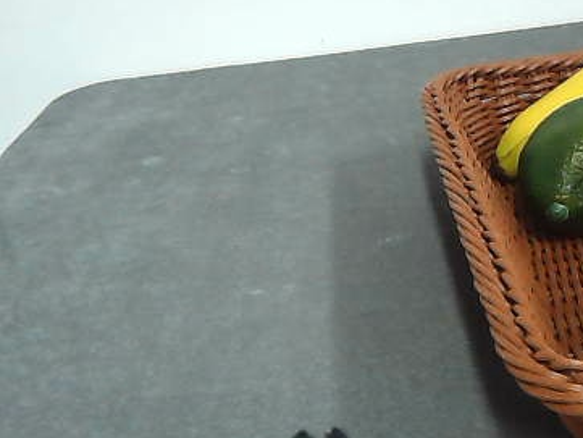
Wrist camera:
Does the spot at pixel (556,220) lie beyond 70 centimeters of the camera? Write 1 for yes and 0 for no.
0
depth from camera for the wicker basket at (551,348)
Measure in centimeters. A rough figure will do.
The depth is 22 centimeters.
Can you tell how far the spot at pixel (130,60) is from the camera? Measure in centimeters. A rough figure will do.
It's roughly 72 centimeters from the lens.
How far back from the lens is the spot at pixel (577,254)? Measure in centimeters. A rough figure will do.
The depth is 34 centimeters.
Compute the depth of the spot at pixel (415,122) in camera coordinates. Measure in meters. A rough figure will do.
The depth is 0.54 meters.
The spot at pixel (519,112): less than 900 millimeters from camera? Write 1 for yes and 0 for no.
1
